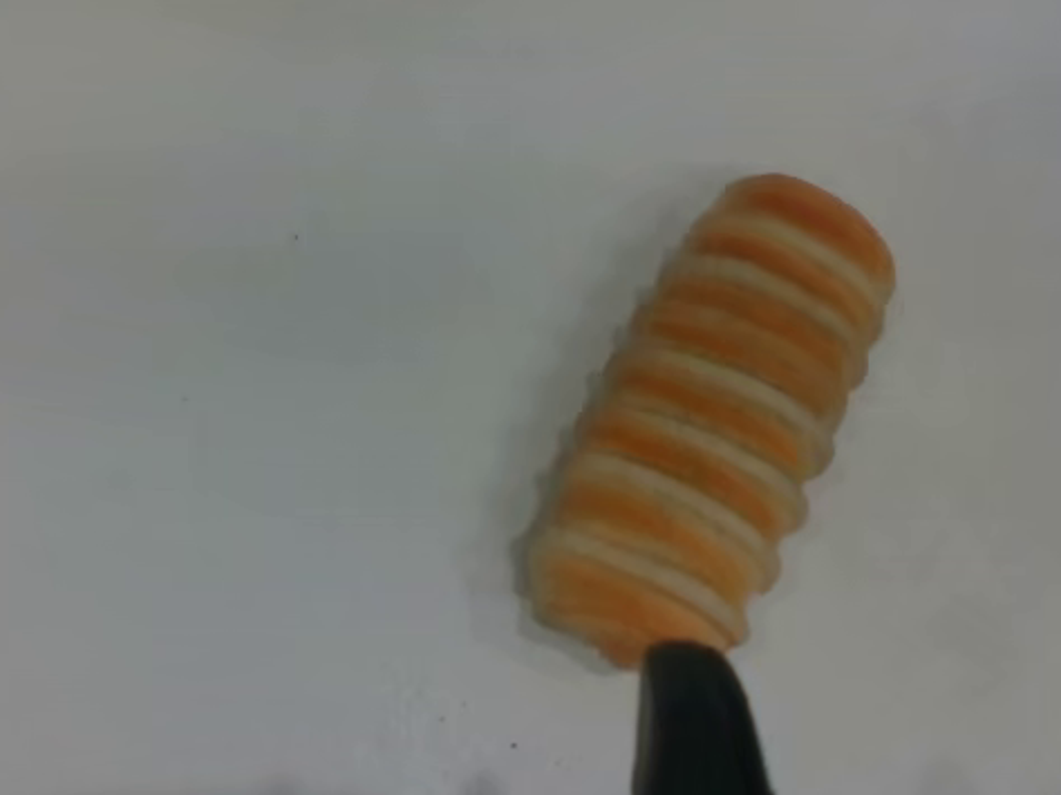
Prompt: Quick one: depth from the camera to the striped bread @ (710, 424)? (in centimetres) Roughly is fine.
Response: Close to 31 cm.

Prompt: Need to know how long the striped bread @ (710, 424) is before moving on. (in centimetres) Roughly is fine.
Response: I'd guess 12 cm.

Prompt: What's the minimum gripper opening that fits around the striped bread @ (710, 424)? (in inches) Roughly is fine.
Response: Approximately 2 in.

